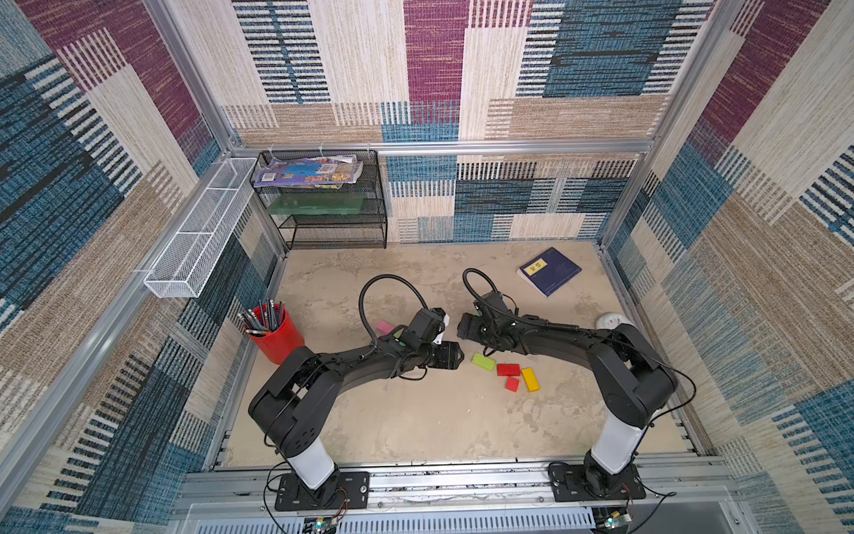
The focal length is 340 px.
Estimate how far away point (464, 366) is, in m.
0.939
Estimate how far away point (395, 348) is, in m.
0.690
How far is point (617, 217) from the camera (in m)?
1.173
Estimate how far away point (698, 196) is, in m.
0.831
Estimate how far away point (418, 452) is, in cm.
80.2
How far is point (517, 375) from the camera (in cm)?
92.1
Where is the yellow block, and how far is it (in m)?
(532, 382), 0.902 m
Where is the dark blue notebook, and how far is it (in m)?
(550, 269), 1.148 m
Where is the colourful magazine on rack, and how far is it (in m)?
(331, 171), 0.843 m
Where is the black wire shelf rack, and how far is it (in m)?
(315, 199), 1.039 m
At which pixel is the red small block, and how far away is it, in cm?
(512, 384), 90.5 cm
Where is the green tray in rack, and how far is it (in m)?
(328, 204), 1.026 m
